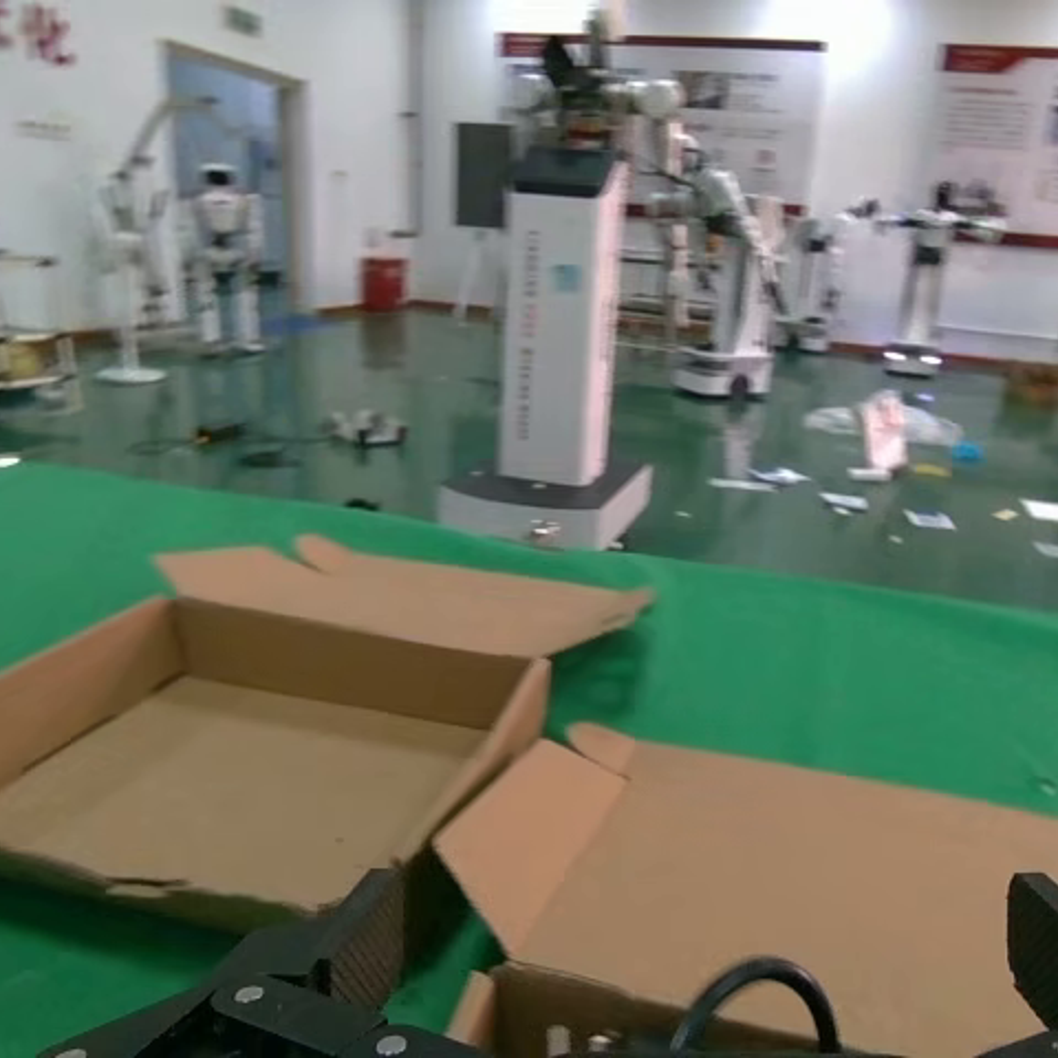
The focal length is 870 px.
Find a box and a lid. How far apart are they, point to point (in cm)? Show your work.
Box: at (627, 865), depth ≈ 36.4 cm
Lid: at (430, 605), depth ≈ 63.5 cm
Gap across the image ≈ 17.2 cm
Depth gap = 63.5 - 36.4 = 27.1 cm
Straight-line distance = √(gap across the image² + depth gap²) = √(17.2² + 27.1²) = 32.1 cm
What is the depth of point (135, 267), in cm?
521.1
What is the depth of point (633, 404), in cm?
526.7
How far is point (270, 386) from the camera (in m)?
5.017
